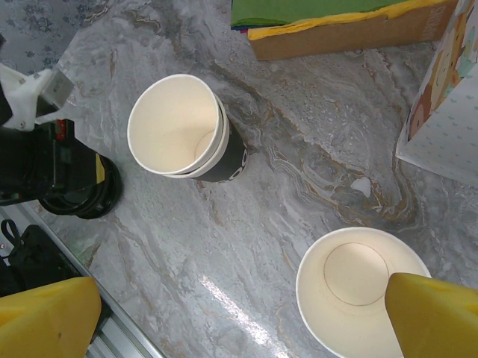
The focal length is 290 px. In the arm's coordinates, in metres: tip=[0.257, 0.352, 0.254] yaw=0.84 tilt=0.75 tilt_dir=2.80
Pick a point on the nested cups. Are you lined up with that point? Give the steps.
Nested cups: pixel (175, 123)
Going straight down, the gripper lands at: (300, 267)
Error right in the image ≈ -0.125 m
Error up in the image ≈ 0.144 m
Image right, in the arm's axes = (cos(yaw), sin(yaw)) = (cos(0.84), sin(0.84)) = (0.667, 0.745)
Image up, in the arm's axes = (-sin(yaw), cos(yaw)) = (-0.745, 0.667)
Move = error right × image right + error up × image up = -0.125 × (0.667, 0.745) + 0.144 × (-0.745, 0.667) = (-0.191, 0.003) m
New position = tip + move = (0.257, 0.352) + (-0.191, 0.003) = (0.066, 0.355) m
Length of the move = √((-0.191)² + 0.003²) = 0.191 m
Lined up (within 0.02 m)? 0.191 ≥ 0.02, so no
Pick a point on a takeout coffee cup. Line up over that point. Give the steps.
Takeout coffee cup: pixel (351, 291)
Going straight down, the gripper lands at: (300, 267)
Error right in the image ≈ 0.032 m
Error up in the image ≈ -0.029 m
Image right, in the arm's axes = (cos(yaw), sin(yaw)) = (cos(0.84), sin(0.84)) = (0.667, 0.745)
Image up, in the arm's axes = (-sin(yaw), cos(yaw)) = (-0.745, 0.667)
Move = error right × image right + error up × image up = 0.032 × (0.667, 0.745) + (-0.029) × (-0.745, 0.667) = (0.043, 0.004) m
New position = tip + move = (0.257, 0.352) + (0.043, 0.004) = (0.300, 0.356) m
Length of the move = √(0.043² + 0.004²) = 0.043 m
Already lined up (within 0.02 m)? 0.043 ≥ 0.02, so no
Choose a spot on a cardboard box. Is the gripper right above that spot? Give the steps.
Cardboard box: pixel (351, 33)
Going straight down, the gripper lands at: (300, 267)
Error right in the image ≈ 0.058 m
Error up in the image ≈ 0.231 m
Image right, in the arm's axes = (cos(yaw), sin(yaw)) = (cos(0.84), sin(0.84)) = (0.667, 0.745)
Image up, in the arm's axes = (-sin(yaw), cos(yaw)) = (-0.745, 0.667)
Move = error right × image right + error up × image up = 0.058 × (0.667, 0.745) + 0.231 × (-0.745, 0.667) = (-0.133, 0.197) m
New position = tip + move = (0.257, 0.352) + (-0.133, 0.197) = (0.124, 0.549) m
Length of the move = √((-0.133)² + 0.197²) = 0.238 m
Lined up (within 0.02 m)? 0.238 ≥ 0.02, so no
